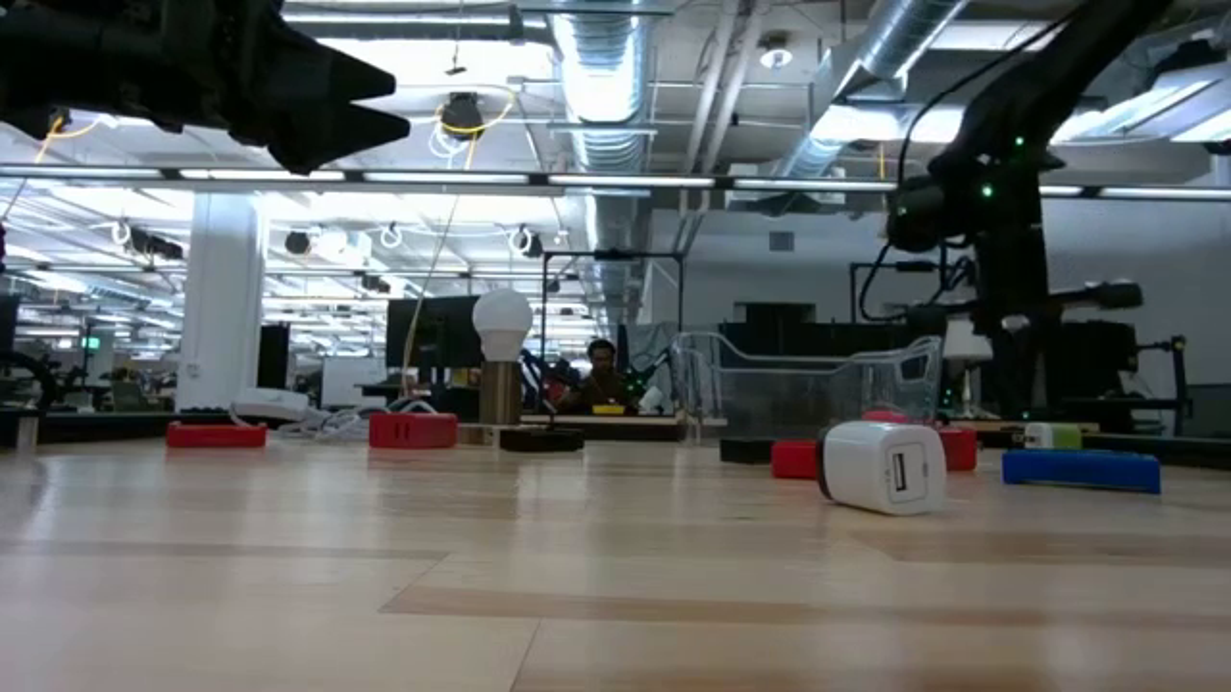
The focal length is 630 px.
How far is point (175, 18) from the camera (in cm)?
29.5
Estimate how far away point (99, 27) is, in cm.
34.7
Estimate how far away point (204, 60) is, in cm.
29.9
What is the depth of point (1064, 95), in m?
0.53
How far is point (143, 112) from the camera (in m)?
0.37
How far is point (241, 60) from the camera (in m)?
0.33
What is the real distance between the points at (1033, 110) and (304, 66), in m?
0.56
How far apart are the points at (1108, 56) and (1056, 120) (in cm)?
5.6
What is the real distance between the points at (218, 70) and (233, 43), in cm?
2.8
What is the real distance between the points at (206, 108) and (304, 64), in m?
0.07
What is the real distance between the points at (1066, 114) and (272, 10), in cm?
61.8
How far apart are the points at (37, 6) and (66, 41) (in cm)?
2.7
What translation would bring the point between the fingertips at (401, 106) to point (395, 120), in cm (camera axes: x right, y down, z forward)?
-1.4, -0.2, 2.9
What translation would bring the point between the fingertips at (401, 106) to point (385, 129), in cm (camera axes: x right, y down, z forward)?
-2.0, 0.5, 2.8
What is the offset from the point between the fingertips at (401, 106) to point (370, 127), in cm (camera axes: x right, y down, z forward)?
-3.0, 0.4, 2.7
